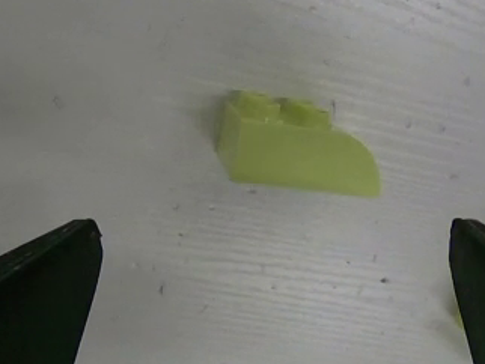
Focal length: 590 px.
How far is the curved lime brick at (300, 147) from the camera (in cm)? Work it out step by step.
Physical span ≈ 2.6 cm
Edges: (296, 186), (306, 103)
Apparent span = √((306 - 296)² + (186 - 103)²) = 84 px
Depth = focal length × physical span / apparent span = 590 × 2.6 / 84 = 18.3 cm
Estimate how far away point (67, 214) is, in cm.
19.3
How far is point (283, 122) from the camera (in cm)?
17.2
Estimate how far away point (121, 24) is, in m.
0.181
